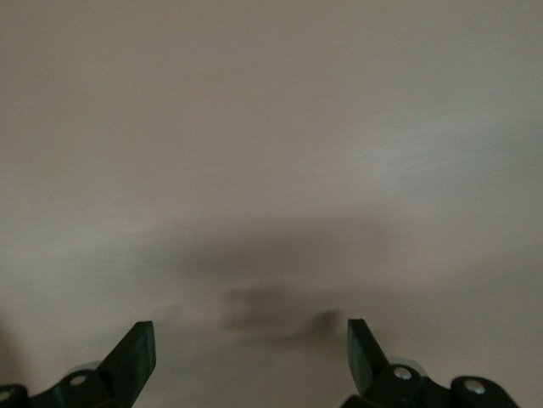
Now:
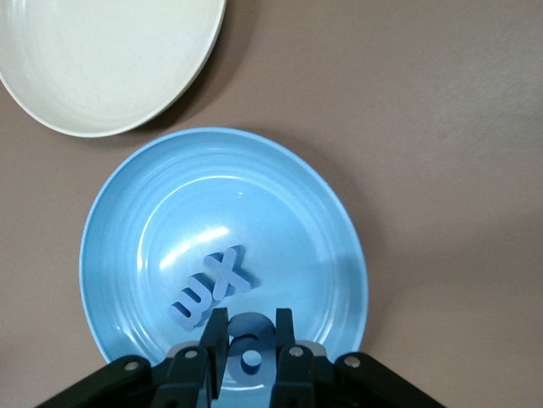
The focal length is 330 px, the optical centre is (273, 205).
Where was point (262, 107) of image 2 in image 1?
out of view
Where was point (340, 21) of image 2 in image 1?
[37, 194]
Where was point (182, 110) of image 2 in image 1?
out of view
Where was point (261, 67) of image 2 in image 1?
out of view
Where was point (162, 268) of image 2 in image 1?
out of view
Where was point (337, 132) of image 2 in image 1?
[23, 303]
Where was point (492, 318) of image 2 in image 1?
out of view
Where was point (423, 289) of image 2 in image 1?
out of view
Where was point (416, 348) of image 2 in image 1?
out of view
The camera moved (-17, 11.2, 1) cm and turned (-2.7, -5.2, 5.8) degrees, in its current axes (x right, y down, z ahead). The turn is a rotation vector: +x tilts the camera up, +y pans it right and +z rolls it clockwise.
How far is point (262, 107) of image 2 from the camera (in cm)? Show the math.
Match in image 1: out of view, so can't triangulate
Estimated depth ~ 22.0 cm
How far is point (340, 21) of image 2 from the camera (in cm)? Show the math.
Match in image 1: (37, 194)
Lens distortion: small
Corrected for the turn = (37, 194) rotated by (2.7, 5.2, -5.8) degrees = (79, 201)
Shift in x = 79 - 340 = -261 px
Pixels from centre = 79 - 273 = -194 px
Depth = (focal length * move right - pixels from centre * move ahead) / shift = (330 * (-17) - (-194) * 1) / (-261) = (-5610 - (-194)) / (-261) = -5416 / (-261) = 20.8 cm
